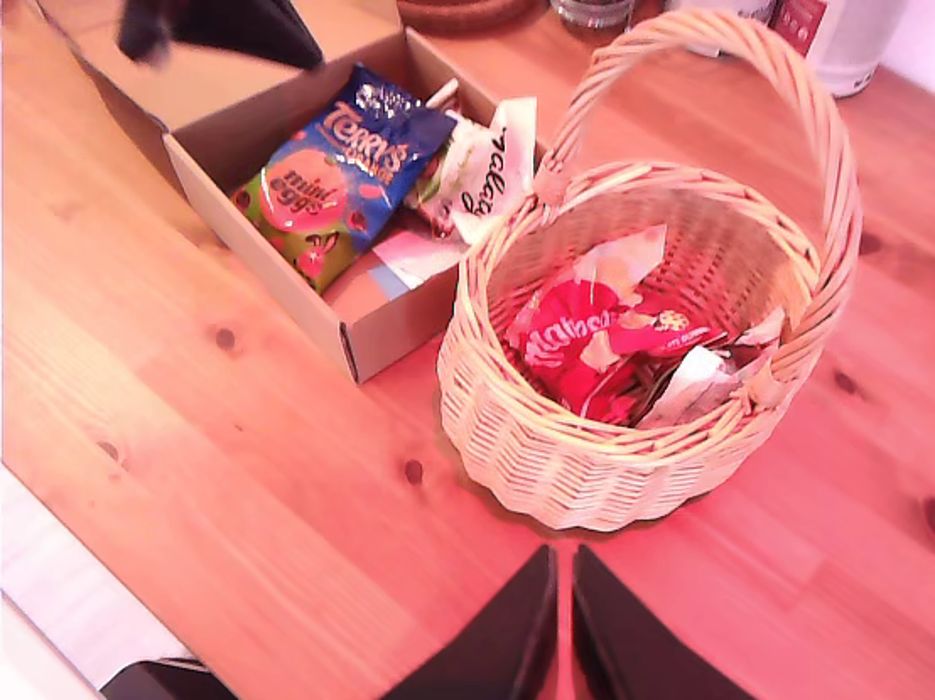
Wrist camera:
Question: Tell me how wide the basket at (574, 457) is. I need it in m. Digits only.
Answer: 0.235

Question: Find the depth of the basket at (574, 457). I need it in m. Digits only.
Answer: 0.323

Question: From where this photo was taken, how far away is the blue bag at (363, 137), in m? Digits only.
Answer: 0.528

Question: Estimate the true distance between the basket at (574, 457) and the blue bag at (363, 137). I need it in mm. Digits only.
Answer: 324

